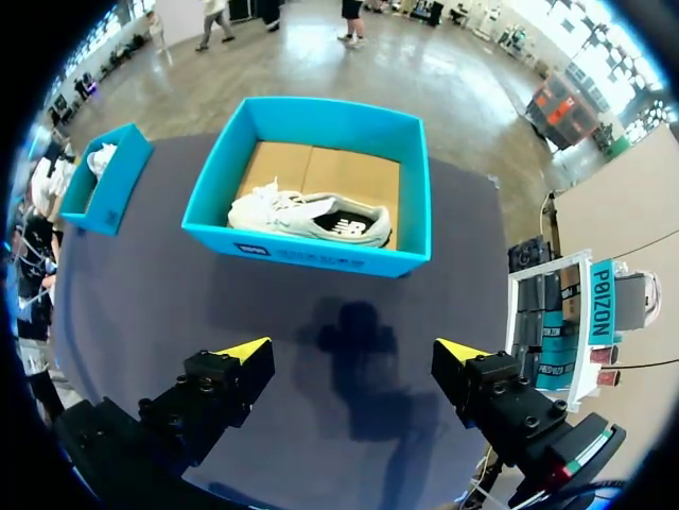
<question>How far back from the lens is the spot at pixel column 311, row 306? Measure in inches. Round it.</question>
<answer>16 inches</answer>
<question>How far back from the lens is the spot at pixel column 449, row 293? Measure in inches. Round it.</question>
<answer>17 inches</answer>
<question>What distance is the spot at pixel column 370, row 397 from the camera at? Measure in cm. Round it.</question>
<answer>37 centimetres</answer>
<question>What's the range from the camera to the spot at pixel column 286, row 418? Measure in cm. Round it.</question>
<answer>34 centimetres</answer>
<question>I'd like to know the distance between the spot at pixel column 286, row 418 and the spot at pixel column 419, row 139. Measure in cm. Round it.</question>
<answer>59 centimetres</answer>
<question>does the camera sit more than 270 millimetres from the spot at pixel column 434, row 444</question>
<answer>yes</answer>
